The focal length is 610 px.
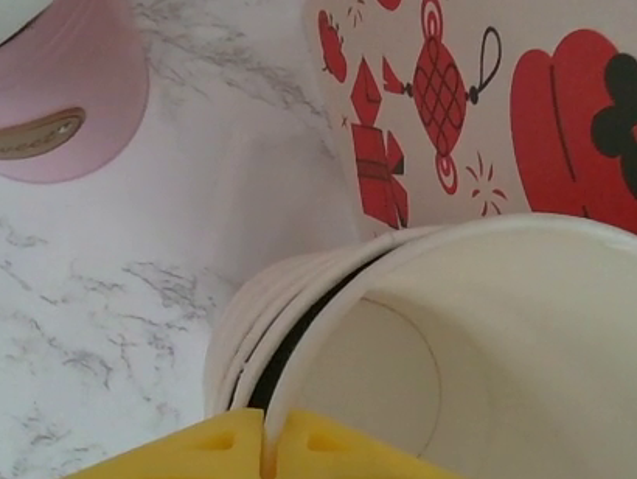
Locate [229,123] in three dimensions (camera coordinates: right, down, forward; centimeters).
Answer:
(-4.7, -6.1, 31.9)

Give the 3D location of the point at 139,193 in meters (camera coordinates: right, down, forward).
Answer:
(-0.092, -0.024, 0.307)

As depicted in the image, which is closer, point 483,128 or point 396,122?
point 483,128

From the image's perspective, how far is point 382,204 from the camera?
0.947 feet

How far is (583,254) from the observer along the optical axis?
4.01 inches

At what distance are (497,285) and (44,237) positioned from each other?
0.797 ft

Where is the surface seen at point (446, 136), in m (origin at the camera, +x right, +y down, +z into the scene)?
(0.043, -0.035, 0.209)

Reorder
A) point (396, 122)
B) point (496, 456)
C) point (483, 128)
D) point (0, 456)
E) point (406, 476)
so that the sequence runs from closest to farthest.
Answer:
point (406, 476)
point (496, 456)
point (483, 128)
point (396, 122)
point (0, 456)

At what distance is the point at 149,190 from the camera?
30.8cm

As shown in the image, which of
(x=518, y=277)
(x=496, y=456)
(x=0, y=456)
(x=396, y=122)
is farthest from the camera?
(x=0, y=456)

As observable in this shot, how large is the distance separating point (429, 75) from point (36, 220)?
0.20 metres

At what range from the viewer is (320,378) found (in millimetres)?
167

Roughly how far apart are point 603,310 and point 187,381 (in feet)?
0.76

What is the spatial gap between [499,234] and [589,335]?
0.138 ft

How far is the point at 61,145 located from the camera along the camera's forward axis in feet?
0.77

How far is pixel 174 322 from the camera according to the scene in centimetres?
30.5

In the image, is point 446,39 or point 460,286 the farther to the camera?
point 446,39

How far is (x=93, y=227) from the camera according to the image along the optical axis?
0.988ft

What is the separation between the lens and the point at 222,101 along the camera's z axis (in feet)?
1.05

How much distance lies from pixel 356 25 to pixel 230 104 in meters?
0.09

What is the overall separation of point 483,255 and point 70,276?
0.790 feet

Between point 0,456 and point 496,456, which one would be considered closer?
point 496,456

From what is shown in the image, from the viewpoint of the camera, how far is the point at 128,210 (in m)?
0.30
